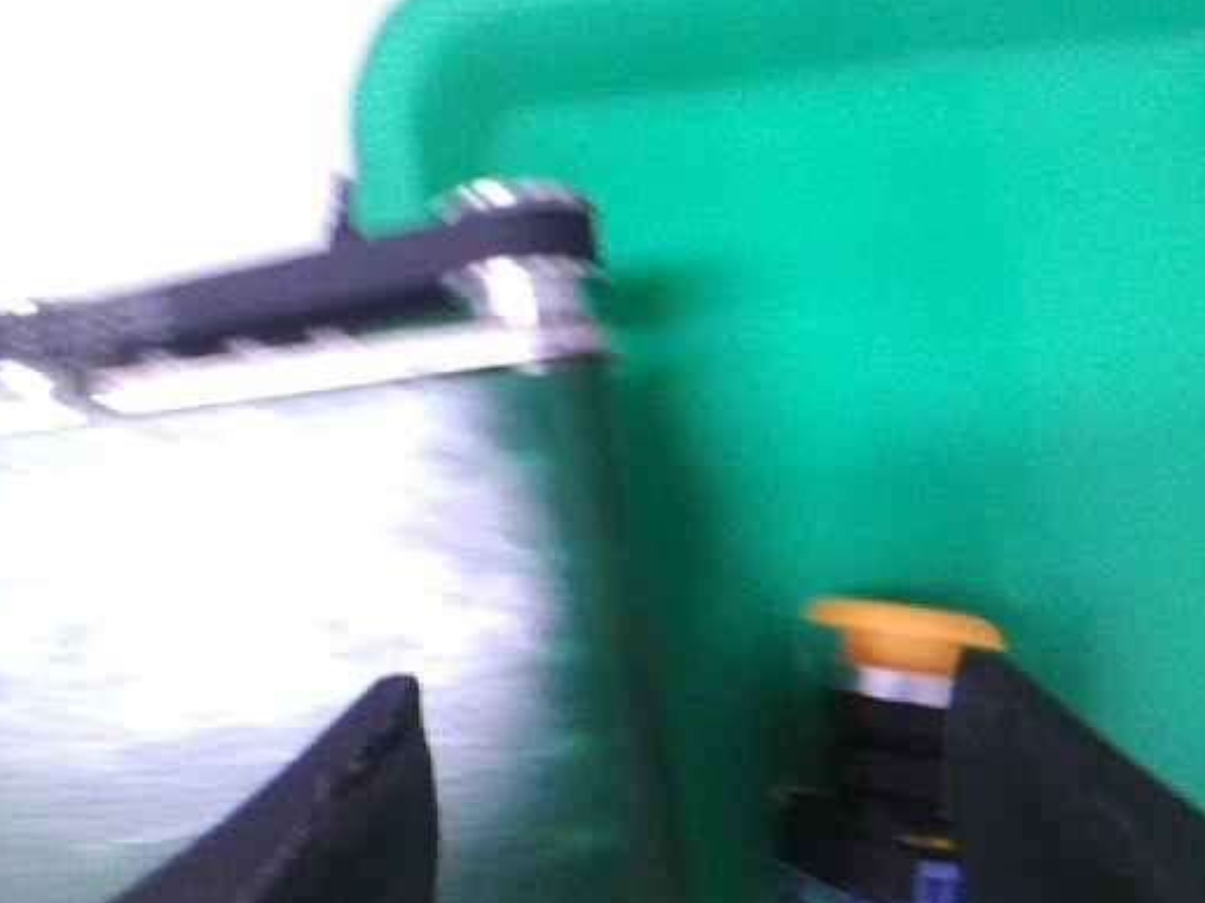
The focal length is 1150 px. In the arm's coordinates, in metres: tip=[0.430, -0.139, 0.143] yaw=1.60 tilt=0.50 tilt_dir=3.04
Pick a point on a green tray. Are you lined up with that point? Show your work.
Green tray: pixel (1021, 218)
Spot straight below the gripper: (673, 695)
Error right in the image ≈ 0.082 m
Error up in the image ≈ 0.098 m
Image right, in the arm's axes = (cos(yaw), sin(yaw)) = (cos(1.60), sin(1.60)) = (-0.029, 1.000)
Image up, in the arm's axes = (-sin(yaw), cos(yaw)) = (-1.000, -0.029)
Move = error right × image right + error up × image up = 0.082 × (-0.029, 1.000) + 0.098 × (-1.000, -0.029) = (-0.100, 0.079) m
Goal = tip + move = (0.430, -0.139) + (-0.100, 0.079) = (0.330, -0.060) m
Length of the move = √((-0.100)² + 0.079²) = 0.127 m
Lined up (within 0.02 m)? 0.127 ≥ 0.02, so no
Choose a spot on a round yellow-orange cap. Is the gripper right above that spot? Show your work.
Round yellow-orange cap: pixel (885, 635)
Spot straight below the gripper: (673, 695)
Error right in the image ≈ 0.041 m
Error up in the image ≈ 0.008 m
Image right, in the arm's axes = (cos(yaw), sin(yaw)) = (cos(1.60), sin(1.60)) = (-0.029, 1.000)
Image up, in the arm's axes = (-sin(yaw), cos(yaw)) = (-1.000, -0.029)
Move = error right × image right + error up × image up = 0.041 × (-0.029, 1.000) + 0.008 × (-1.000, -0.029) = (-0.009, 0.041) m
Goal = tip + move = (0.430, -0.139) + (-0.009, 0.041) = (0.421, -0.098) m
Length of the move = √((-0.009)² + 0.041²) = 0.042 m
Lined up (within 0.02 m)? 0.042 ≥ 0.02, so no
